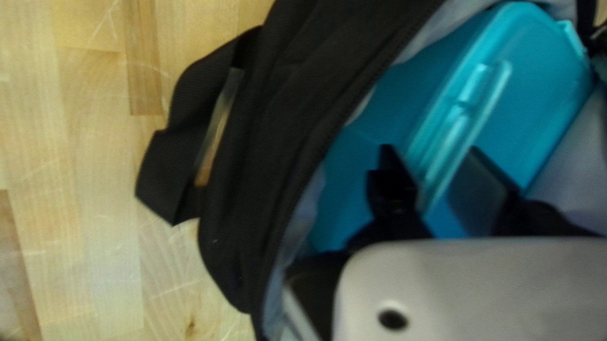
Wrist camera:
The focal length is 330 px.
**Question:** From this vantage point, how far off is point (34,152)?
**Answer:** 16 centimeters from the camera.

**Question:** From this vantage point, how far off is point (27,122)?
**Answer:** 15 centimeters from the camera.

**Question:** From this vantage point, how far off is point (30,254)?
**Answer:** 18 centimeters from the camera.

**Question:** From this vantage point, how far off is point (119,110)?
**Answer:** 17 centimeters from the camera.

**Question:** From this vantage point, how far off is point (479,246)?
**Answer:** 9 centimeters from the camera.

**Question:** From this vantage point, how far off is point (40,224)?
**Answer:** 18 centimeters from the camera.

